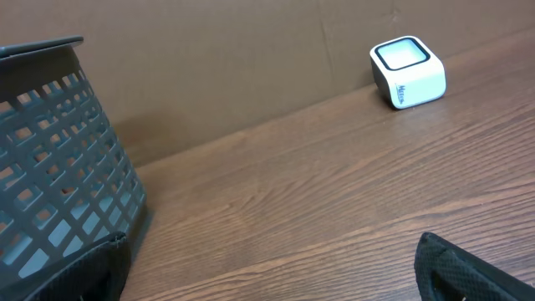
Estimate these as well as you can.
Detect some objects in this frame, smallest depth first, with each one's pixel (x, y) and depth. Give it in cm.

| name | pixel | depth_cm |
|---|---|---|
| gray plastic basket | [68, 181] | 28.6 |
| white cube device | [405, 71] | 44.6 |

